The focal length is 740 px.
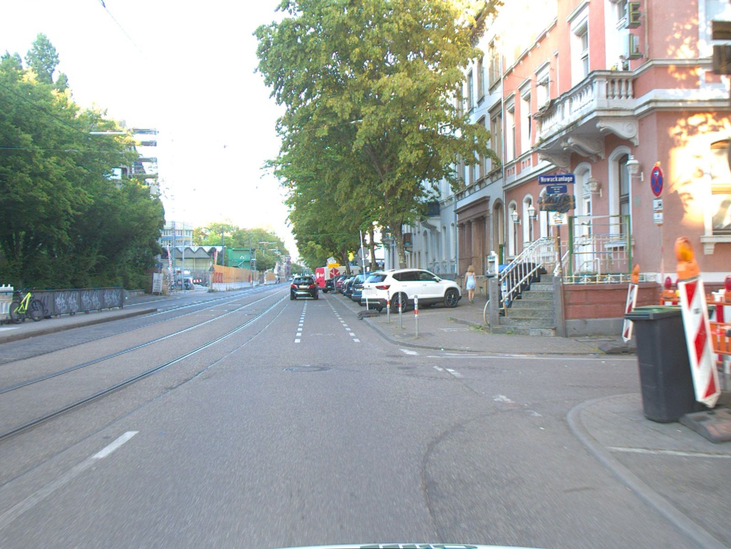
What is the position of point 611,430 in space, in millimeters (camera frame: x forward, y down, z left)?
(6987, 1416, -2342)

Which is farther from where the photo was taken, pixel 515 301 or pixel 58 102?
pixel 58 102

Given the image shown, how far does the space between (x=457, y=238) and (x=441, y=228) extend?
5.31 metres

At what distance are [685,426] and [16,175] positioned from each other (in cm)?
3539

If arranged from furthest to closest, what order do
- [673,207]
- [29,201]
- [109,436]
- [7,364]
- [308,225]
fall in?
[308,225]
[29,201]
[673,207]
[7,364]
[109,436]

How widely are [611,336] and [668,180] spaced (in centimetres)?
359

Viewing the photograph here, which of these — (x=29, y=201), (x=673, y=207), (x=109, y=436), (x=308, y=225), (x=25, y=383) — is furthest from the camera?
(x=308, y=225)

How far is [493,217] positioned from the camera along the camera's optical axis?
1357 inches

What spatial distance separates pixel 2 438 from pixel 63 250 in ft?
157

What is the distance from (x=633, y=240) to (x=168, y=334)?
39.6 ft

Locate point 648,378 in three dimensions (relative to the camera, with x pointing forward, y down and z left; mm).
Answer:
(7244, 979, -2806)

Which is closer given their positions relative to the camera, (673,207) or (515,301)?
(673,207)

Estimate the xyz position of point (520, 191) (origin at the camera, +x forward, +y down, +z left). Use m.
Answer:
(30.02, -3.25, -6.33)

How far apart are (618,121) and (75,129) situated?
38.1 m

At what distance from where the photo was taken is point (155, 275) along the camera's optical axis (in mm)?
68609

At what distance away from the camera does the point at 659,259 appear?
54.2 ft

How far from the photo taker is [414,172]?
28.1m

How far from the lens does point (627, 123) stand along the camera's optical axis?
17.2 m

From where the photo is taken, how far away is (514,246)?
31.6 metres

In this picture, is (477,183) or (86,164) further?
(86,164)

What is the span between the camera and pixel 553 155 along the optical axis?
2169 centimetres

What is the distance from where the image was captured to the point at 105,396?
946 centimetres

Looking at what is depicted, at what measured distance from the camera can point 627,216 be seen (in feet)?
53.7
